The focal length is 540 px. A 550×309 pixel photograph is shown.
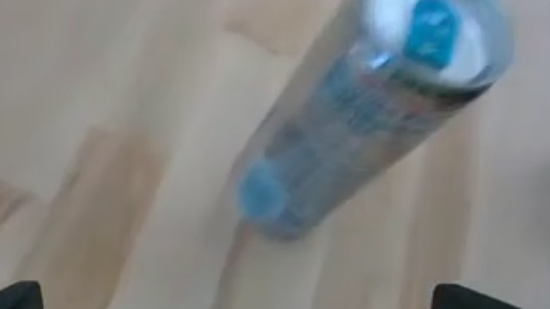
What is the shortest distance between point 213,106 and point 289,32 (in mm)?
76

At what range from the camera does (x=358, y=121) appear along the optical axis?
18.5 cm

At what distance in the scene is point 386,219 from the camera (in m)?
0.305

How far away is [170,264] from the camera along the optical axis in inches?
9.79

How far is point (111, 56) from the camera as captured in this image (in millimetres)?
288

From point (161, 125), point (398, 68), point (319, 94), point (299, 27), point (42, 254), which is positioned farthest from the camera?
point (299, 27)

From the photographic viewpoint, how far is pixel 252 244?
268 mm

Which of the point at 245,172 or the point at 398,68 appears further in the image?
the point at 245,172

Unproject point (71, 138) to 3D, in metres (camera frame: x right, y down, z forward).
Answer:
(-0.100, -0.008, 0.258)

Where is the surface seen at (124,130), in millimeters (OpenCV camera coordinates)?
(-76, -13, 271)

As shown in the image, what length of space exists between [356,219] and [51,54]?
7.19 inches

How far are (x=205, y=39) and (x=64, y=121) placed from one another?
0.318ft

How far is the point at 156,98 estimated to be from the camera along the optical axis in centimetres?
28.6

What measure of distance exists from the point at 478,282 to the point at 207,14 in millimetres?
213

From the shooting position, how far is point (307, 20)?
0.350 metres

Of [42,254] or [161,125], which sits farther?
[161,125]

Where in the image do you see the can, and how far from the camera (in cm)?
[369,91], 17.5 cm

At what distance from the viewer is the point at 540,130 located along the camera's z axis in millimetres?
379
